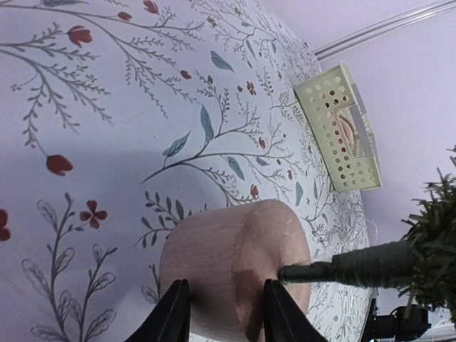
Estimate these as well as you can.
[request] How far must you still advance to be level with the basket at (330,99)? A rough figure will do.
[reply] about 27 cm
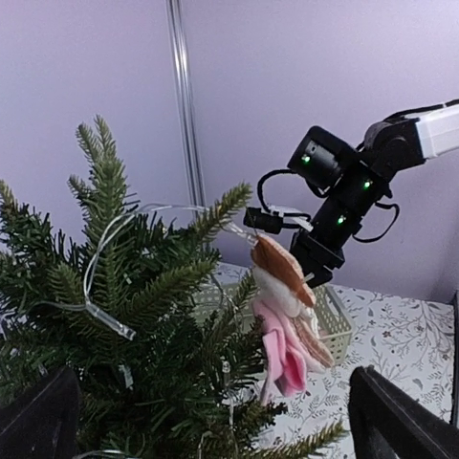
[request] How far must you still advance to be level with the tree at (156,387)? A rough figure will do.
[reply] about 6 cm
